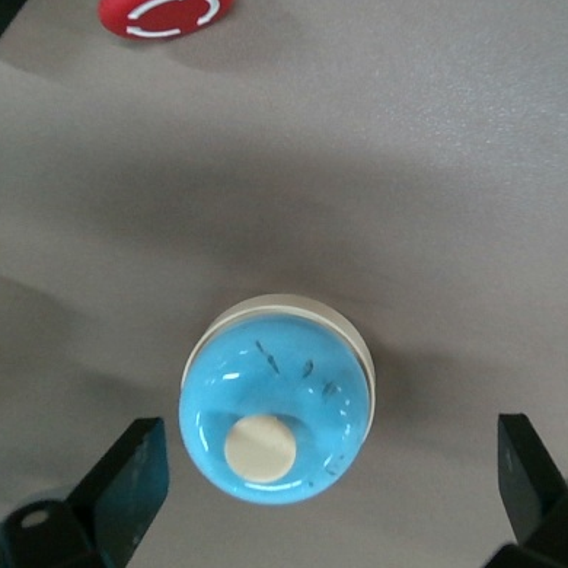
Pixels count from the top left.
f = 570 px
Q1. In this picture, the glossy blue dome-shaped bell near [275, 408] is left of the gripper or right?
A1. To reach the glossy blue dome-shaped bell near [275, 408], the hand has to go left.

